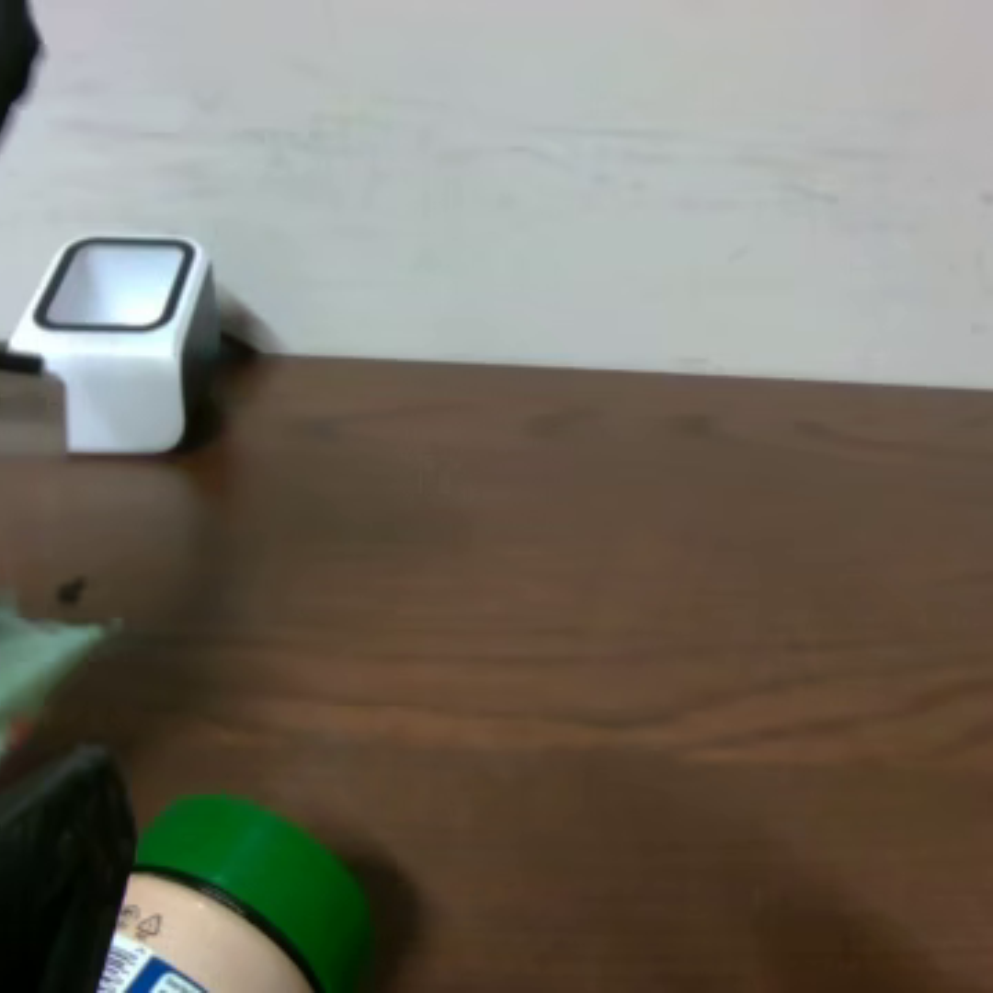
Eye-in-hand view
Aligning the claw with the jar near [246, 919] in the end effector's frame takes 0.07 meters left and 0.09 meters down.
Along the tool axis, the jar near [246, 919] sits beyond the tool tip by 0.07 meters.
